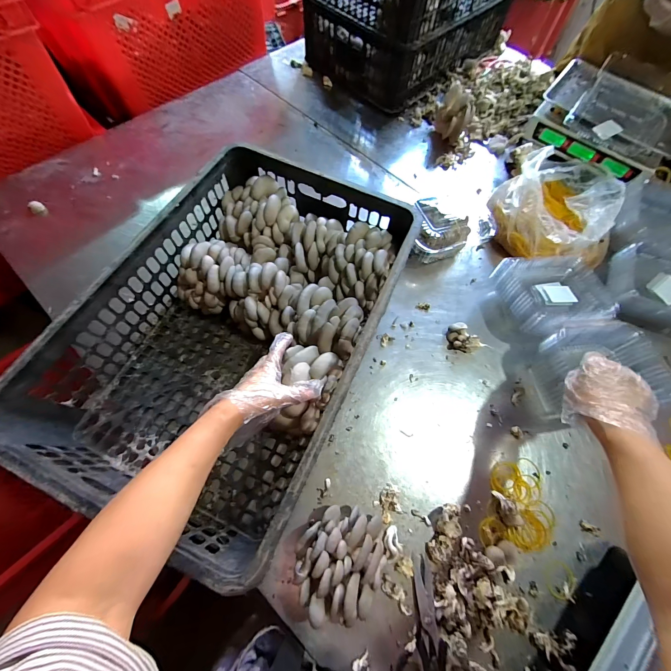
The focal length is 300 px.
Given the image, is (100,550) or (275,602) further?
(275,602)

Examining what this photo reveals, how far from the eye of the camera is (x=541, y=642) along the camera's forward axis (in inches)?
16.46

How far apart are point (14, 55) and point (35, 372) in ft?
2.42

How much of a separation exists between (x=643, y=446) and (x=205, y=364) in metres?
0.62

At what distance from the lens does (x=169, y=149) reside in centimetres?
76.5

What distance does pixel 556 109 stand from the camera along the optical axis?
30.77 inches

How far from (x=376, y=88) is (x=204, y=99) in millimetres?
480

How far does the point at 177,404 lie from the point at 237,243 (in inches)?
12.54

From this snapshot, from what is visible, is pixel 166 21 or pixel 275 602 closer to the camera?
pixel 275 602

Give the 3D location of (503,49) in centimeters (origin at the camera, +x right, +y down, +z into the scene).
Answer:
(56.2, -96.0, 101.7)

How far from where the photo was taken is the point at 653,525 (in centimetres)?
27.8

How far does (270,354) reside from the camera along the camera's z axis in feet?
1.51

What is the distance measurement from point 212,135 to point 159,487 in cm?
83.8

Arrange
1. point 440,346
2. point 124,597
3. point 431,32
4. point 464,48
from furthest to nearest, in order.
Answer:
point 464,48, point 431,32, point 440,346, point 124,597

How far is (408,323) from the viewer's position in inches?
24.35

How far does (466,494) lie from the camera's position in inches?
19.74

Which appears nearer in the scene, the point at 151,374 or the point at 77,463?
the point at 77,463

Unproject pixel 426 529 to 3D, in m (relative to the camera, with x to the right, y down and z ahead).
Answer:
(0.143, 0.305, 0.477)

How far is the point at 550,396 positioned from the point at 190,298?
67.7cm

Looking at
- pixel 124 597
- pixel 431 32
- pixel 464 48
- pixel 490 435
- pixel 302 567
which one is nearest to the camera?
pixel 124 597

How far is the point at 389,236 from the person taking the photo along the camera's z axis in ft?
1.85

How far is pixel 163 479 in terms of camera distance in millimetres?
301

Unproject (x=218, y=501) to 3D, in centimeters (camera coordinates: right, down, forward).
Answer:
(-18.4, 26.2, 47.8)
